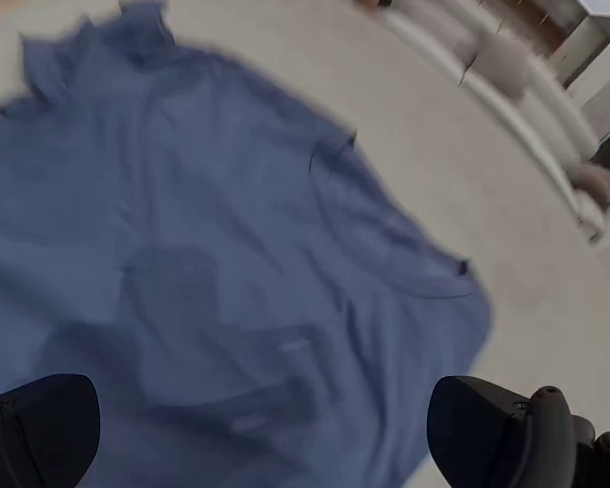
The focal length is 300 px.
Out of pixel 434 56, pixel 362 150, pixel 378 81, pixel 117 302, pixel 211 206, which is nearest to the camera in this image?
pixel 117 302

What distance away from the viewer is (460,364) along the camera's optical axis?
8.74 inches

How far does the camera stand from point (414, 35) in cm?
140.6

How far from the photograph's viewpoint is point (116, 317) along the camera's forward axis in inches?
5.14

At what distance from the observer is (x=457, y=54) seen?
5.437 ft

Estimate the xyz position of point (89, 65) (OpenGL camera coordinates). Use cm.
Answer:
(-17.9, 15.4, -17.9)

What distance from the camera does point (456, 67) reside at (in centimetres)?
146.8

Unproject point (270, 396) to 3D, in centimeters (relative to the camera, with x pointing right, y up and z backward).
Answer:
(-1.7, -8.1, -14.6)

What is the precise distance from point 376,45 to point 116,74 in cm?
50.8

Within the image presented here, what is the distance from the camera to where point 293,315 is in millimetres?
172

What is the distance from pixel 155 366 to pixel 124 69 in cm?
23.1

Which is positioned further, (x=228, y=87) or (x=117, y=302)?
(x=228, y=87)

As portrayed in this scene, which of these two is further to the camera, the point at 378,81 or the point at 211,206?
the point at 378,81

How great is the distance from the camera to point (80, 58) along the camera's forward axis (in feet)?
0.601

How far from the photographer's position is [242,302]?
0.161 meters

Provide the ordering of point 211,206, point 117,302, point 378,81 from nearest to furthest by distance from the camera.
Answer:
1. point 117,302
2. point 211,206
3. point 378,81

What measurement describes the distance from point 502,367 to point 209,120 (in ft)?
1.180

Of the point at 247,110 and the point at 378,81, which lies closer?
the point at 247,110

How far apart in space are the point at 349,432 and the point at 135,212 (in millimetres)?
185

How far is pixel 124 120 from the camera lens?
0.178 meters

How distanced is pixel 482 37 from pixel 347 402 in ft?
7.617

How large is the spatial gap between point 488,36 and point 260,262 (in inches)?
87.84

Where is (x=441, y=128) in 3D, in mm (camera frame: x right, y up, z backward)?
(221, 180, -426)
